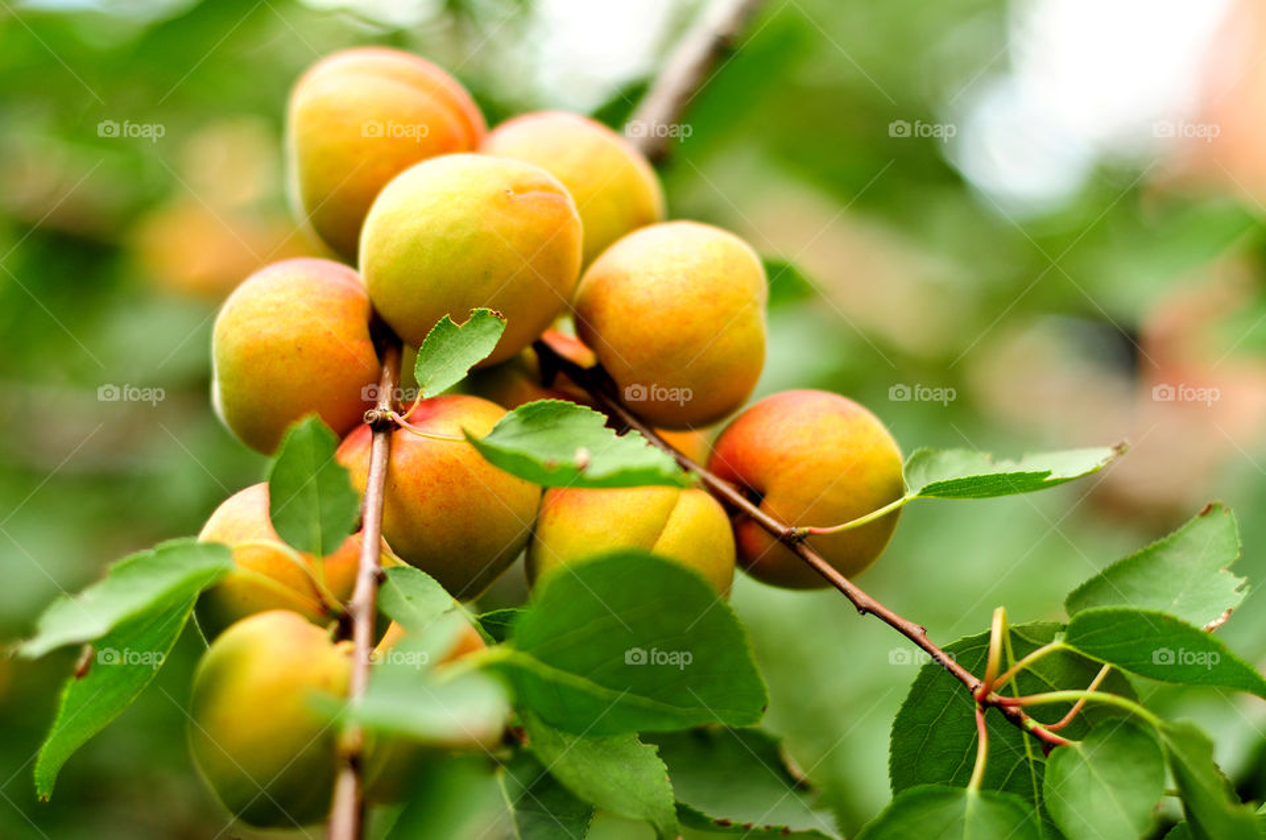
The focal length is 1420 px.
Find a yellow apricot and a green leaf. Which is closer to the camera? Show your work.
Yellow apricot: at (586, 172), depth ≈ 34.3 cm
Green leaf: at (632, 650), depth ≈ 24.4 cm
Comparison: 24.4 < 34.3
Answer: green leaf
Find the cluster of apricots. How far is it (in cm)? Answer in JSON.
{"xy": [445, 496], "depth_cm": 27.8}
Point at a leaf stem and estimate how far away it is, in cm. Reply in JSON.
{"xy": [1088, 698], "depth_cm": 26.2}
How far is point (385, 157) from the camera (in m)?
0.336
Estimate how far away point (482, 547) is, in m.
0.284
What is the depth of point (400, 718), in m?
0.195
